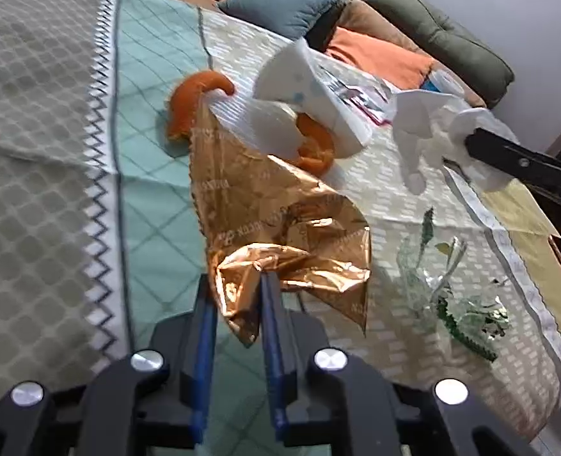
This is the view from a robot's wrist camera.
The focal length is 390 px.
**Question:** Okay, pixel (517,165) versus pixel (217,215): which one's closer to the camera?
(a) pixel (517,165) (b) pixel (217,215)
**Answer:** (b) pixel (217,215)

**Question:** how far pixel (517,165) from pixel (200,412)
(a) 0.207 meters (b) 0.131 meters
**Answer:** (a) 0.207 meters

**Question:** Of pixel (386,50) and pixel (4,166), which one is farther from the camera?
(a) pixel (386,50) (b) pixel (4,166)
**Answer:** (a) pixel (386,50)

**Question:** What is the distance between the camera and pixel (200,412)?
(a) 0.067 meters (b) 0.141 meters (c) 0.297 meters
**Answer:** (a) 0.067 meters

